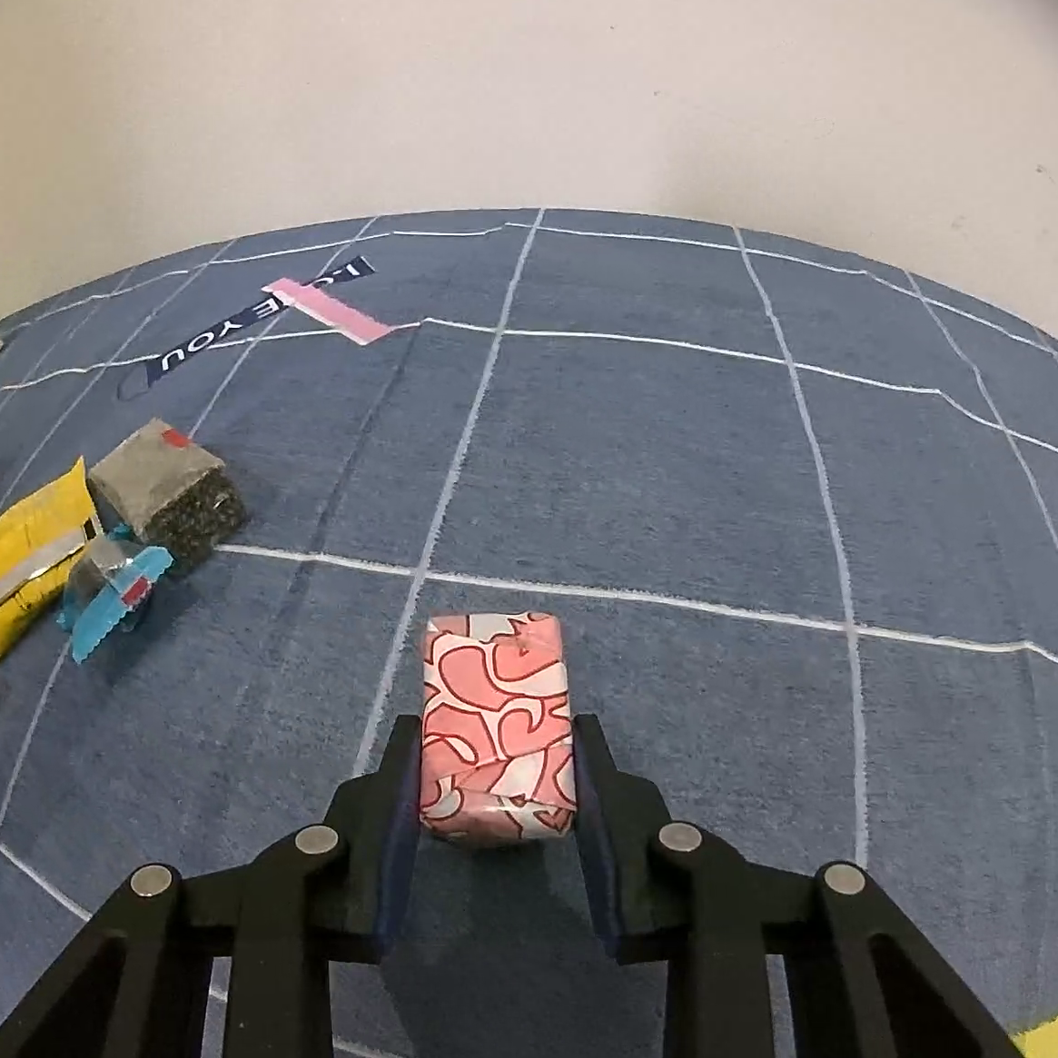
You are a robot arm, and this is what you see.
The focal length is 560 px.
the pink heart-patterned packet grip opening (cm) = 2.9
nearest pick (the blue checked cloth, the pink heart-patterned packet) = pink heart-patterned packet
